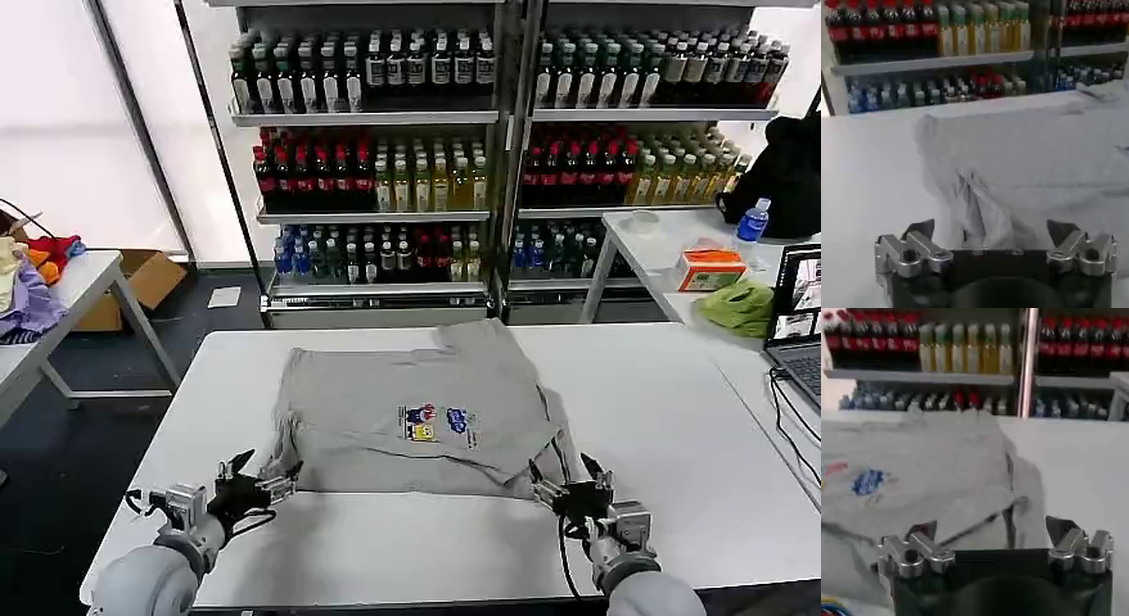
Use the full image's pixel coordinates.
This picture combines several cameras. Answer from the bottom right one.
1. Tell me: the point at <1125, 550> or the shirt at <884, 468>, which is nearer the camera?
point at <1125, 550>
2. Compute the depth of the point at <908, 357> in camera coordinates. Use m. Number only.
1.302
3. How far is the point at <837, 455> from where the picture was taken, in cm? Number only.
42.5
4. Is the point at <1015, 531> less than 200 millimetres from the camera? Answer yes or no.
No.
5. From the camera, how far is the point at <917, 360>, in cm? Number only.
131.5
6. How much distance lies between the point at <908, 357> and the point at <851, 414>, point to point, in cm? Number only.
80.7
